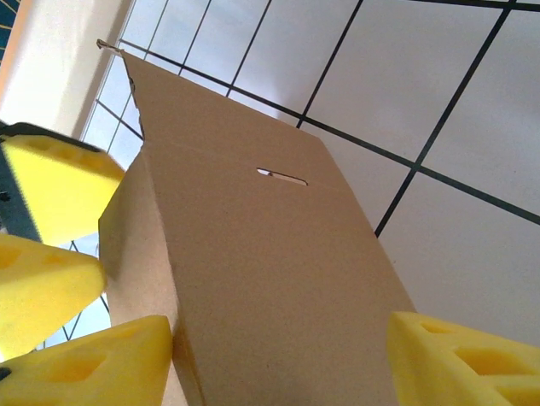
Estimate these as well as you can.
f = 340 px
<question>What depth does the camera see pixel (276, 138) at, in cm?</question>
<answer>19.6 centimeters</answer>
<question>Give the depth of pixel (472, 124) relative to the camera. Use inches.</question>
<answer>7.5 inches</answer>
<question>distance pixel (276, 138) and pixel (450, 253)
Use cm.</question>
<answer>11.7 centimeters</answer>
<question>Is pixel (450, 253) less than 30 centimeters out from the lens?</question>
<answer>yes</answer>
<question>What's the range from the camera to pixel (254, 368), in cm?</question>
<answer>9.1 centimeters</answer>
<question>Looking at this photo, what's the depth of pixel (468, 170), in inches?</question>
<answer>7.4 inches</answer>
